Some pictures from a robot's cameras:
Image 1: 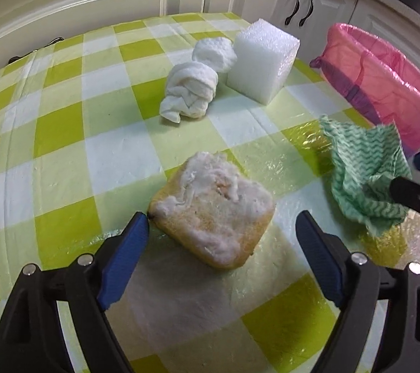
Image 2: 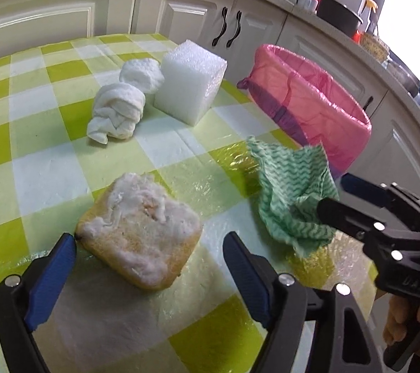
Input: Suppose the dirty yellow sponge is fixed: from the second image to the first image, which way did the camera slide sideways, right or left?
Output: Left
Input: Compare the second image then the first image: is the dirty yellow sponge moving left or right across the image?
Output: Right
